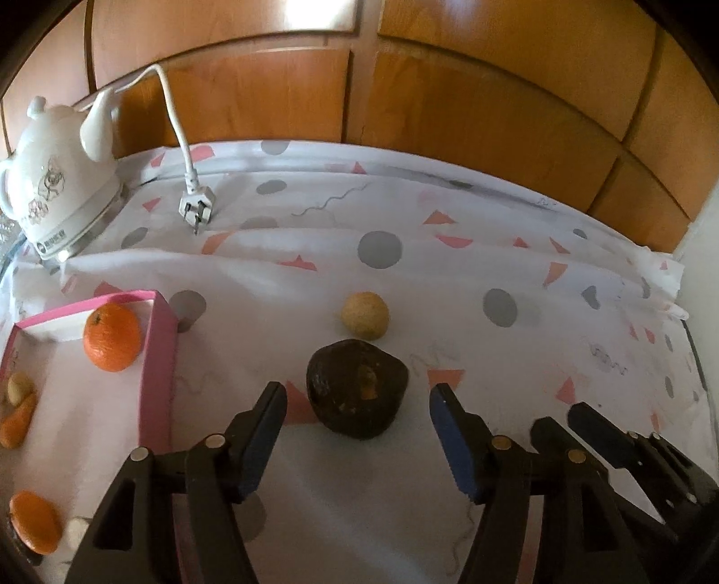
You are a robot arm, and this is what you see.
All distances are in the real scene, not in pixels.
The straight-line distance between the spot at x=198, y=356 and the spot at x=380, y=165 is 26.3 centimeters.
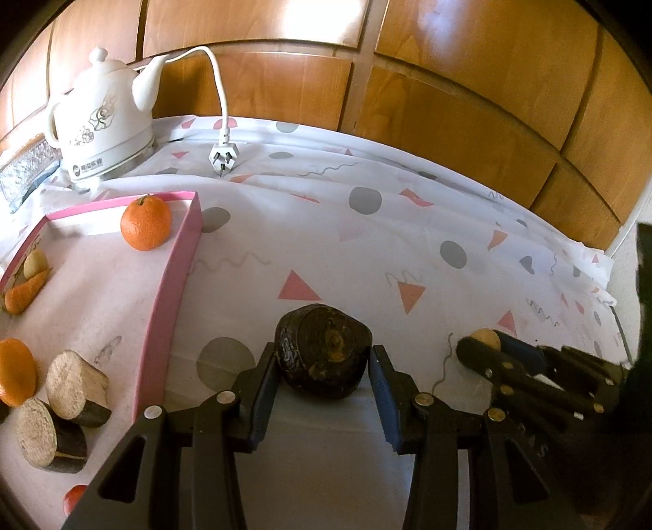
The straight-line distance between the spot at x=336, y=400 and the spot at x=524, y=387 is 9.4 centimeters.
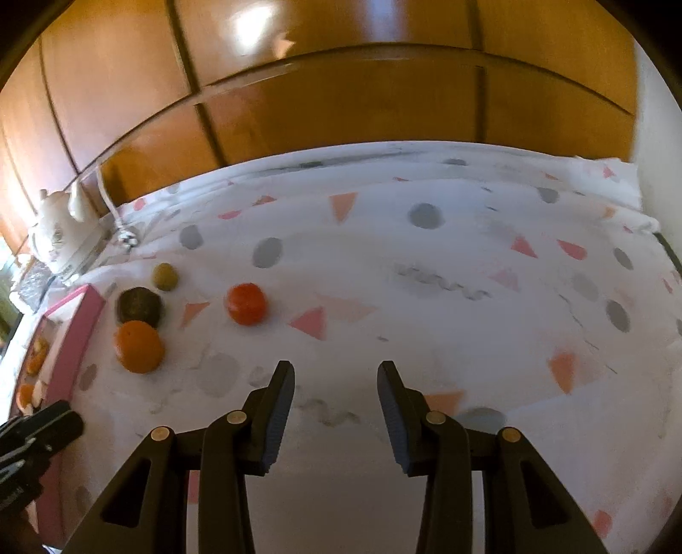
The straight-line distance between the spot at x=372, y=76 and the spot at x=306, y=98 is 9.1 centimeters.
